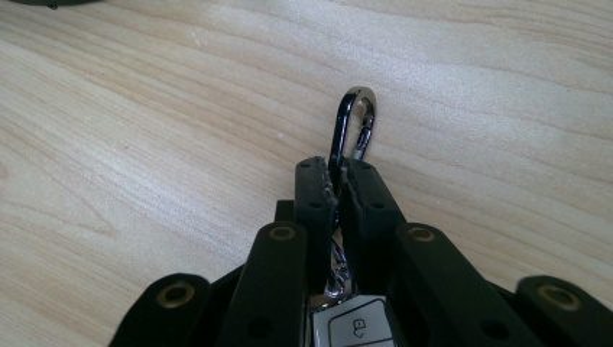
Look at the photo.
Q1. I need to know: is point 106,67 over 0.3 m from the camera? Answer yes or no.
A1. no

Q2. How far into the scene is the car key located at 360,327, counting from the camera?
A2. 0.090 m

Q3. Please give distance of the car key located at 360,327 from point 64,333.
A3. 0.118 m

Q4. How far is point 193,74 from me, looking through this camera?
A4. 0.119 m

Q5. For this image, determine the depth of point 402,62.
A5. 0.116 m

